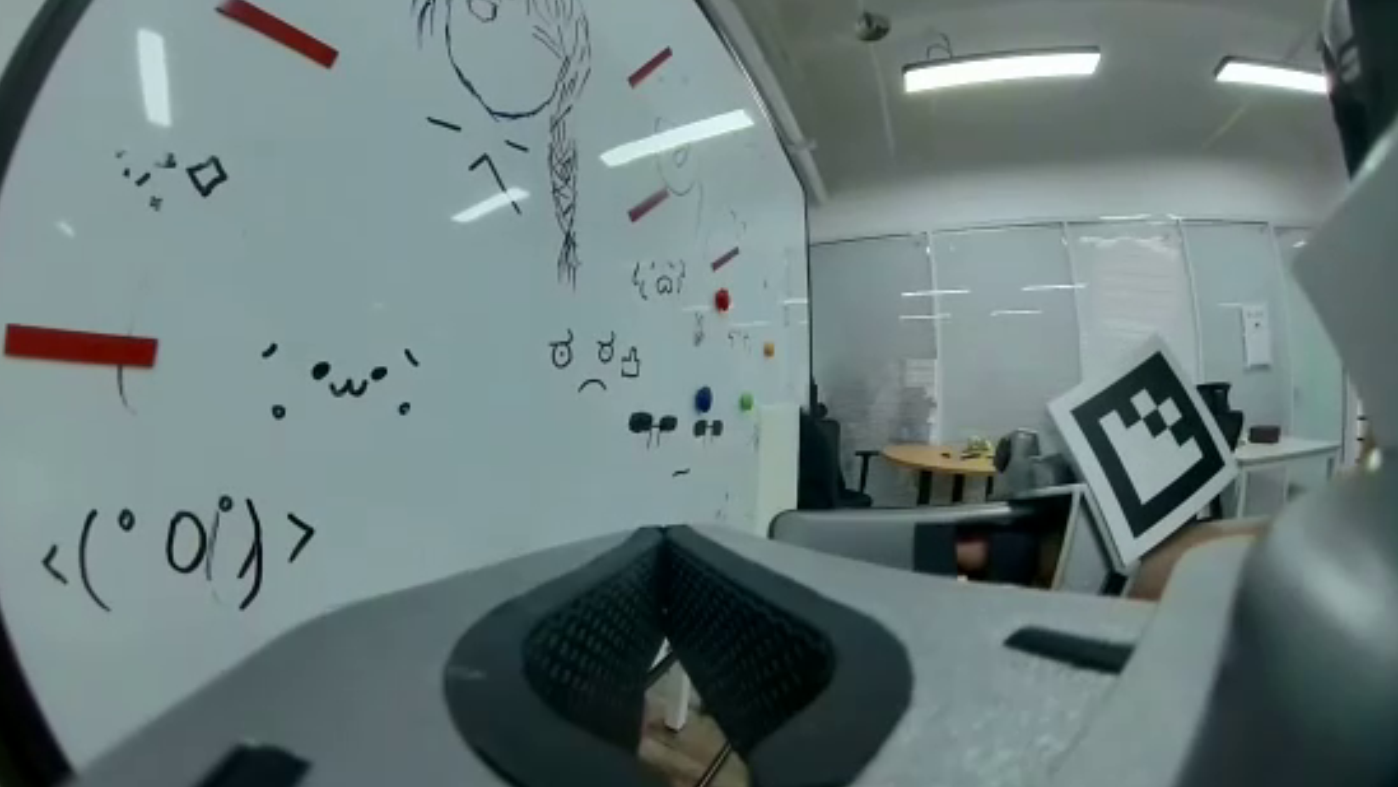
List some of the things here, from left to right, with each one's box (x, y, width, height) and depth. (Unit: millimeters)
- ceiling light: [601, 110, 155, 58], 402 mm
- round wooden table: [881, 443, 115, 64], 2004 mm

